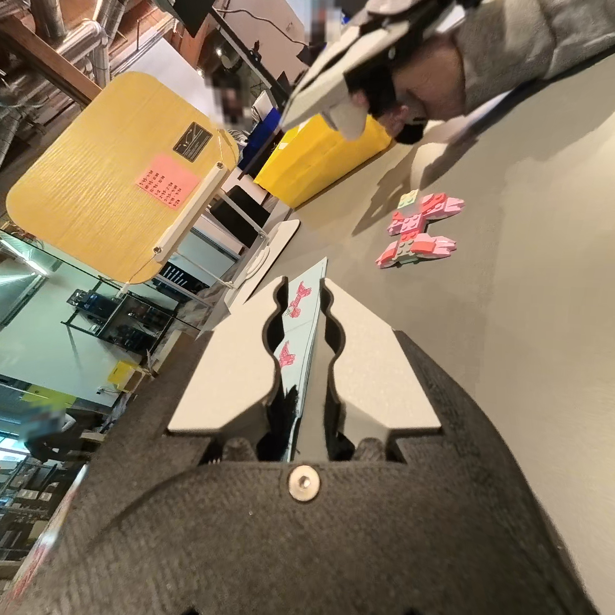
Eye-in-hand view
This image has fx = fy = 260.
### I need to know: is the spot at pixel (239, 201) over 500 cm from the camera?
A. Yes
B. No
B

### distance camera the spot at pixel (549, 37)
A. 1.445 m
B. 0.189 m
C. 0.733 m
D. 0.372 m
B

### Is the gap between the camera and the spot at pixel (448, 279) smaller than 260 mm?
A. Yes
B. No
A

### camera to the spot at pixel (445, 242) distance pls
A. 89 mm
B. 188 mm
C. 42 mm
B

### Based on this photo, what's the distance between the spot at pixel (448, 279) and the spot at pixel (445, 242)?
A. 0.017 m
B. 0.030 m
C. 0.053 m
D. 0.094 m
B

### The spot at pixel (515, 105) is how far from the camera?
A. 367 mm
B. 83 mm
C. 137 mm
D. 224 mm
D

